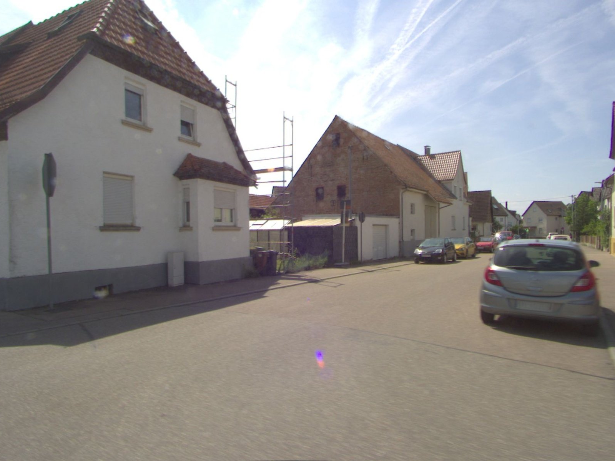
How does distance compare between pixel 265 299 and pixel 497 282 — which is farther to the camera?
pixel 265 299

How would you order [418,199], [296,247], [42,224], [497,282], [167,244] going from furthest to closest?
[418,199]
[296,247]
[167,244]
[42,224]
[497,282]

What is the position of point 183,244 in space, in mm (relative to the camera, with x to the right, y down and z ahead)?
(-4026, 442, 12037)

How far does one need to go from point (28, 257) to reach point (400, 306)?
26.7 ft

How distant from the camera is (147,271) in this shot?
10687mm

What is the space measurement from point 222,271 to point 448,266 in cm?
1202

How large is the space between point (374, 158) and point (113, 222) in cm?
2069

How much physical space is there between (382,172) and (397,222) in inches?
145

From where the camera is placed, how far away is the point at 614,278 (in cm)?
1402

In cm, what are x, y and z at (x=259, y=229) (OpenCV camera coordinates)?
(-267, -6, 2087)

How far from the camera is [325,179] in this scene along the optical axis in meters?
29.8

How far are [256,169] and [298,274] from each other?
185 inches

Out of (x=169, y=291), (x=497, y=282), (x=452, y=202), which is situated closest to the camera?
(x=497, y=282)

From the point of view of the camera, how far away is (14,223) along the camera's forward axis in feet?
25.2

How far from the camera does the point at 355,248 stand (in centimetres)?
2074

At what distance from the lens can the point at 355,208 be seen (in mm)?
28223

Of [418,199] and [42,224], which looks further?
[418,199]

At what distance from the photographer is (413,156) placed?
130 ft

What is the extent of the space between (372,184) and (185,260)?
18204 millimetres

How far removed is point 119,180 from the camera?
10.1 m

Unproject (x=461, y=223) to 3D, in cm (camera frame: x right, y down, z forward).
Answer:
(1643, -72, 4124)

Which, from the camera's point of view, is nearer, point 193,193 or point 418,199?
point 193,193

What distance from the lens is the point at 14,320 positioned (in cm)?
680
